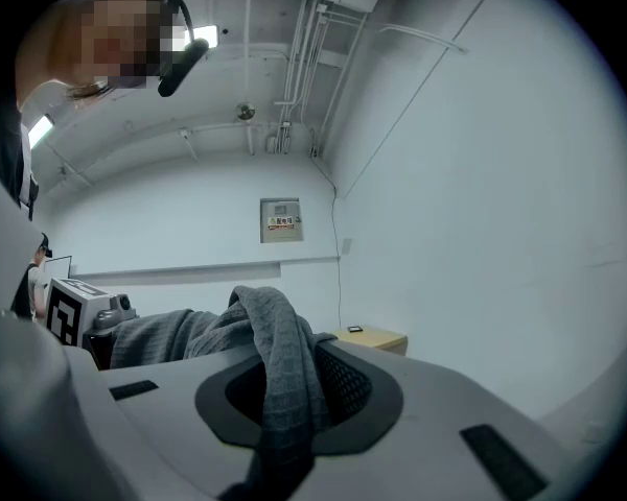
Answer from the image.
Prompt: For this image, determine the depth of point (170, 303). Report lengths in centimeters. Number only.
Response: 124.2

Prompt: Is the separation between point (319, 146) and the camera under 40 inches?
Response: no

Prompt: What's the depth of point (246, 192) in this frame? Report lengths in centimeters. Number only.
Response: 168.6

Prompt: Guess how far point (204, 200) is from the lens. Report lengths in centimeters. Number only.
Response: 153.4

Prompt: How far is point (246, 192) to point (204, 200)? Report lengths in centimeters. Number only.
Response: 49.5

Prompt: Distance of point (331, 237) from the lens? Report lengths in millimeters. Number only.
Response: 1761

